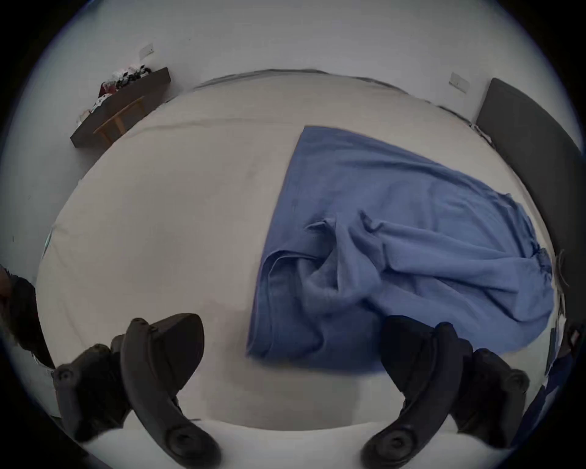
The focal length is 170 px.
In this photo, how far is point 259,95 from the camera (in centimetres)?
40.4

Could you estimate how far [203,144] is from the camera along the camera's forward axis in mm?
252

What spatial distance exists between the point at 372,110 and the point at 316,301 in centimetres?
46.4

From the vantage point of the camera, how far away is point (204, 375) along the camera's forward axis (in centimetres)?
9.2

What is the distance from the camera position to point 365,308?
119 millimetres

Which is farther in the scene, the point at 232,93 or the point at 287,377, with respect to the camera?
the point at 232,93

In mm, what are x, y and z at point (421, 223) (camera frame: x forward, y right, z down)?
(158, 142, -13)

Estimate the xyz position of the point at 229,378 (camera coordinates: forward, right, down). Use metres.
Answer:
(0.093, -0.047, 0.104)

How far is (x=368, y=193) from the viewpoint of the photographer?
0.180m

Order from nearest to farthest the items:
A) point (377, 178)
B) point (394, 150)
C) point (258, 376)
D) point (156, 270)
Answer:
1. point (258, 376)
2. point (156, 270)
3. point (377, 178)
4. point (394, 150)

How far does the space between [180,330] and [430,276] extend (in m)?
0.191

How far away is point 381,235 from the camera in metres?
0.144

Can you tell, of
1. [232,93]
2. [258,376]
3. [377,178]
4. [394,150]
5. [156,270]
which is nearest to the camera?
[258,376]

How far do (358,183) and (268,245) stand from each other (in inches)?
4.99

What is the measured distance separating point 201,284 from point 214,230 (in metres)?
0.053

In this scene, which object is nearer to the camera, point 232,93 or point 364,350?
point 364,350

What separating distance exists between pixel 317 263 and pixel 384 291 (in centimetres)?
6.0

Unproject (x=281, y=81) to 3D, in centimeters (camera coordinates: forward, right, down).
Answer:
(51.6, -4.7, -61.4)

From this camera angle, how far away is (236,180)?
19.5 cm

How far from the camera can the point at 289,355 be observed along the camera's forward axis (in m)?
0.103

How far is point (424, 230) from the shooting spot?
0.143 m

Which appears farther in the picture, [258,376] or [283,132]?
[283,132]

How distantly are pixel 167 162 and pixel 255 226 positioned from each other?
22.9 centimetres
